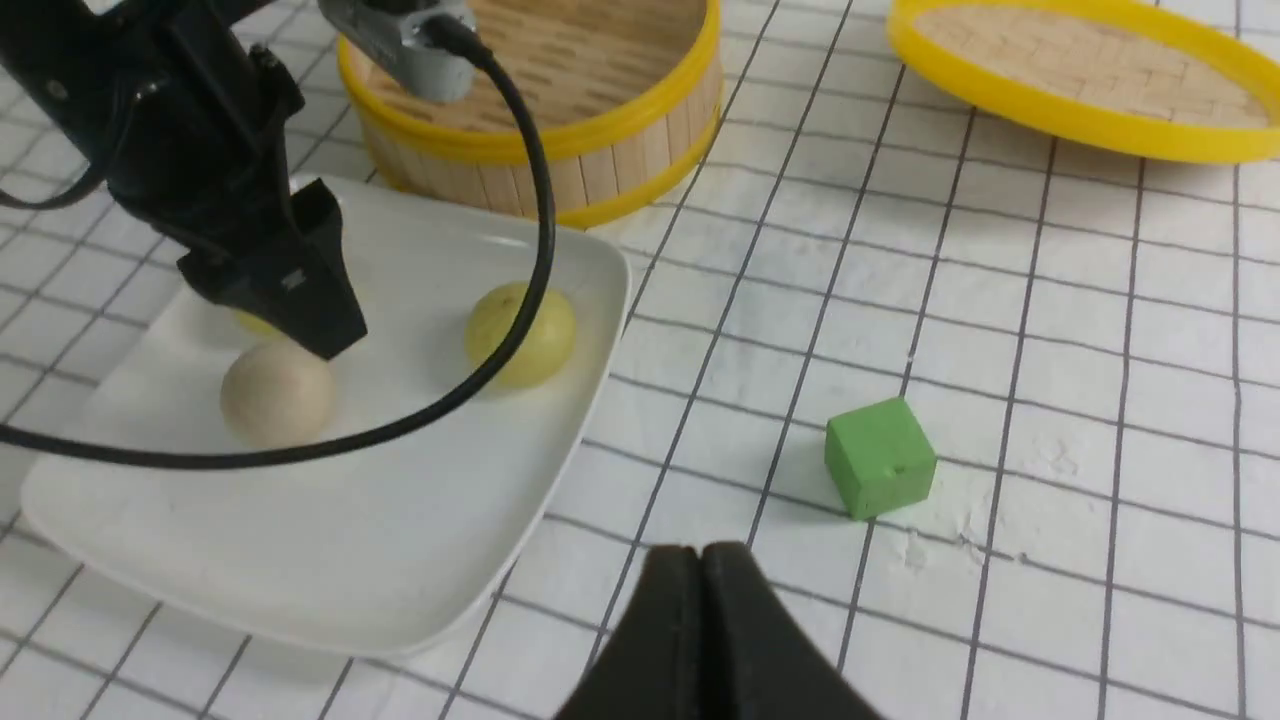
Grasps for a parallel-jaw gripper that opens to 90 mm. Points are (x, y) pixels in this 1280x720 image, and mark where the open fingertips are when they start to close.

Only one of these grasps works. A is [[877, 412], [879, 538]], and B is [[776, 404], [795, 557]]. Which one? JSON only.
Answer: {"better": "A", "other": "misses"}

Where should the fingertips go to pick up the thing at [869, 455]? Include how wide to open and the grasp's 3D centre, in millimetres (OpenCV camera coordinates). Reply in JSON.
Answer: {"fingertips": [[863, 399], [889, 554]], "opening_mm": 78, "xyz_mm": [95, 42, 399]}

